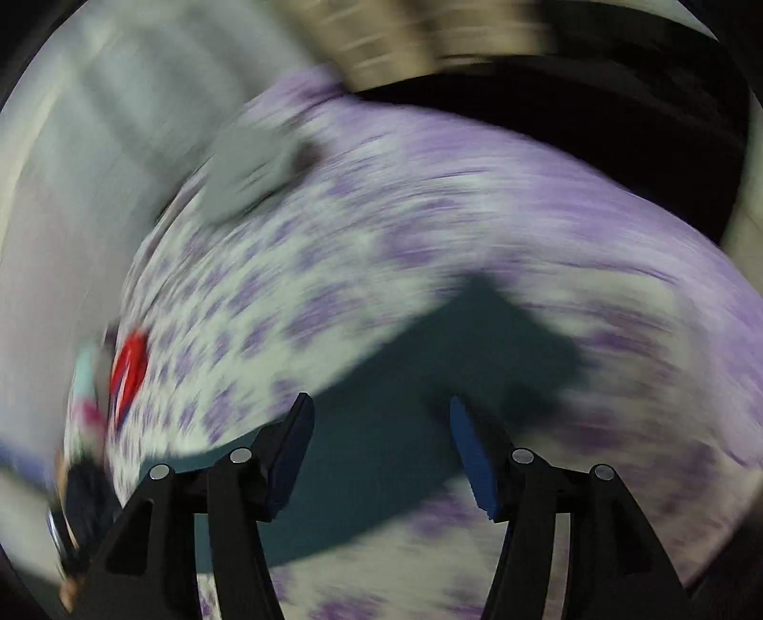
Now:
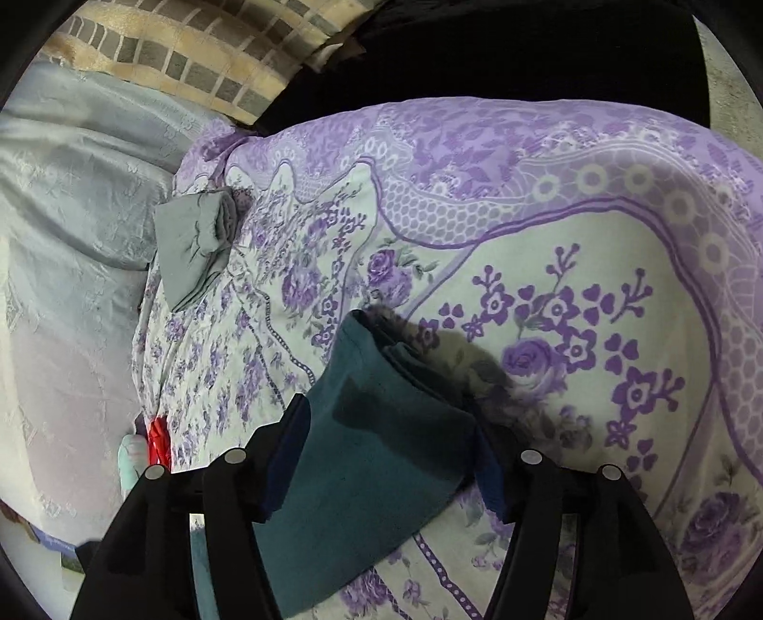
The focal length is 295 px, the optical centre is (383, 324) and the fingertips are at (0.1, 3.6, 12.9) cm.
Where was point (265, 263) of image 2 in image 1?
[346, 216]
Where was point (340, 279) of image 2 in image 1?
[452, 258]
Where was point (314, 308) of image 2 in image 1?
[421, 270]
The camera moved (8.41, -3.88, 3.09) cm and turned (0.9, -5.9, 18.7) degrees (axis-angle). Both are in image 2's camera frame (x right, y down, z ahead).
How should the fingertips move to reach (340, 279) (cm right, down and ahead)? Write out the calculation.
Same point in image 1: (452, 258)
Lens distortion: small
With the camera's turn undone = (452, 258) rotated by (-0.9, 5.9, -18.7) degrees = (459, 237)
Parallax in x = 459 - 340 = 119 px
Pixels from centre = 459 - 383 = 76 px
Depth = (focal length * move right - pixels from centre * move ahead) / parallax = (295 * 8.41 - 76 * 3.09) / 119 = (2480.95 - 234.84) / 119 = 2246.11 / 119 = 18.9 cm
Right of the camera = (x - centre x) * depth / focal length = (340 - 383) * 18.9 / 295 = -2.8 cm
Down from the camera = (y - centre y) * depth / focal length = (279 - 324) * 18.9 / 295 = -2.9 cm
Offset = (right, down, depth) - fingertips = (-2.8, -2.9, 18.9) - (0.1, 3.6, 12.9) = (-2.9, -6.5, 6.0) cm
Would closing now pinch that exact spot? no
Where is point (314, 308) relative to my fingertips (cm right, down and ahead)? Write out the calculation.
Same point in image 1: (421, 270)
Lens distortion: small
With the camera's turn undone = (421, 270) rotated by (-0.9, 5.9, -18.7) degrees = (433, 260)
Parallax in x = 433 - 314 = 119 px
Pixels from centre = 433 - 383 = 50 px
Depth = (focal length * move right - pixels from centre * move ahead) / parallax = (295 * 8.41 - 50 * 3.09) / 119 = (2480.95 - 154.5) / 119 = 2326.45 / 119 = 19.5 cm
Right of the camera = (x - centre x) * depth / focal length = (314 - 383) * 19.5 / 295 = -4.6 cm
Down from the camera = (y - centre y) * depth / focal length = (308 - 324) * 19.5 / 295 = -1.1 cm
Offset = (right, down, depth) - fingertips = (-4.6, -1.1, 19.5) - (0.1, 3.6, 12.9) = (-4.7, -4.7, 6.6) cm
Would closing now pinch that exact spot? no
